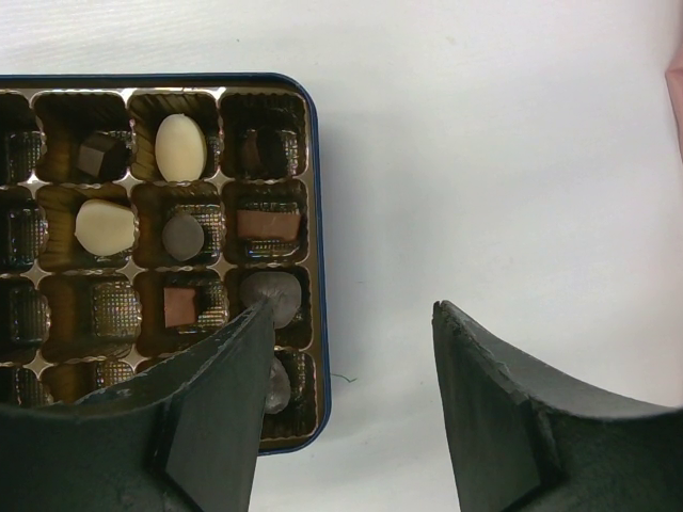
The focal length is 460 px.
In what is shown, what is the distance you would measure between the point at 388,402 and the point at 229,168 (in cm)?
16.6

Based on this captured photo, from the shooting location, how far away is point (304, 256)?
23.6 centimetres

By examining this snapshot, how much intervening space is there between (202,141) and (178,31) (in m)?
0.080

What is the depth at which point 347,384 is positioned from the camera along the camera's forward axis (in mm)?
279

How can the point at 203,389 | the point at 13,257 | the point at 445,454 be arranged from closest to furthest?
the point at 203,389 → the point at 13,257 → the point at 445,454

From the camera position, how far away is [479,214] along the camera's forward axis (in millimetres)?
289

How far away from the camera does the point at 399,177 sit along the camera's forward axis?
0.285 metres

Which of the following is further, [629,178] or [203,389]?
[629,178]

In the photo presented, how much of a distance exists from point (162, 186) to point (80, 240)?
55 mm

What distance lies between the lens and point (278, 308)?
253mm

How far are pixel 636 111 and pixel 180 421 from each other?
341 millimetres

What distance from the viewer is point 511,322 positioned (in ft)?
0.946

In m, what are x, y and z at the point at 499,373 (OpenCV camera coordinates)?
(0.029, 0.022, 0.084)

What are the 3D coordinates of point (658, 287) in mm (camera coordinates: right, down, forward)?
(211, 21, 297)

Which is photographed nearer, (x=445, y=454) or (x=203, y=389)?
(x=203, y=389)

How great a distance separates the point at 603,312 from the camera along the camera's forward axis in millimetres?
294

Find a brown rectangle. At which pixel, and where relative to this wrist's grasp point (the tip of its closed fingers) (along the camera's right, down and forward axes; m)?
[265, 224], offset (-0.045, -0.034, 0.104)

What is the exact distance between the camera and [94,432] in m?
0.049
